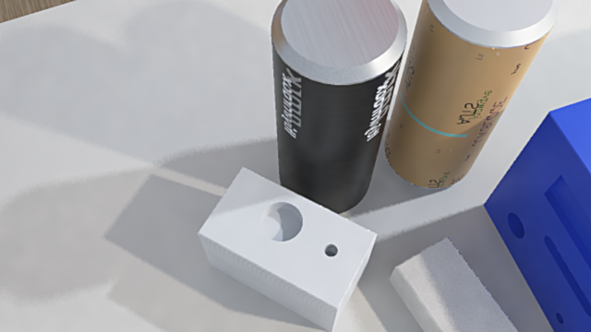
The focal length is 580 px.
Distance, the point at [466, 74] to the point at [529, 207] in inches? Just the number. 3.4
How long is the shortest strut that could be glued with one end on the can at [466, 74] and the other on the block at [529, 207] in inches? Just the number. 0.7
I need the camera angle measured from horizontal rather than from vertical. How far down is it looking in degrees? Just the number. 62
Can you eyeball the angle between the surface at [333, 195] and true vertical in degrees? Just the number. 0
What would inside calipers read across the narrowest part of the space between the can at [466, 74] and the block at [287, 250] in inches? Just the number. 2.2
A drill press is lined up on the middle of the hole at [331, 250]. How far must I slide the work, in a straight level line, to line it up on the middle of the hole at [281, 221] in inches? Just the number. 1.1
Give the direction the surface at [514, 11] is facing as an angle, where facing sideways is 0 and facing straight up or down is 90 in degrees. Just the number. 90
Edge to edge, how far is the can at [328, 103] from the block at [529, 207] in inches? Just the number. 2.6
